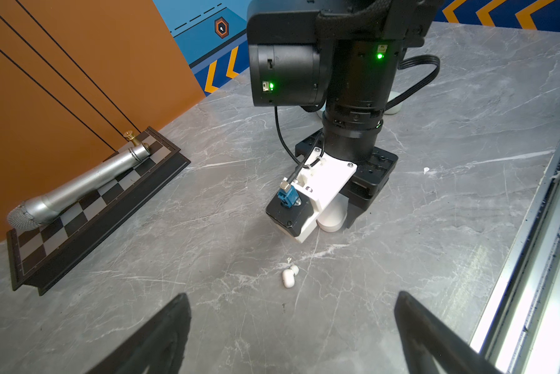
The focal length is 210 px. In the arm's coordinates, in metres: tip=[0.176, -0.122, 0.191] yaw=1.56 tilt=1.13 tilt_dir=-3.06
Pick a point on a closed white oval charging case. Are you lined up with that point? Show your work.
Closed white oval charging case: at (331, 218)
Going straight down, the gripper lands at: (326, 335)
Gap right in the image ≈ 0.023 m
Gap up in the image ≈ 0.126 m
Image right, in the arm's axes = (cos(yaw), sin(yaw)) = (cos(1.56), sin(1.56)) = (0.011, 1.000)
Image up, in the arm's axes = (-sin(yaw), cos(yaw)) = (-1.000, 0.011)
Move = gap right × image right + gap up × image up = 0.023 × (0.011, 1.000) + 0.126 × (-1.000, 0.011) = (-0.126, 0.024) m
Target = tip + move = (0.176, -0.122) + (-0.126, 0.024) = (0.050, -0.098) m
Distance to move = √((-0.126)² + 0.024²) = 0.128 m
Lined up (within 0.02 m)? 0.128 ≥ 0.02, so no
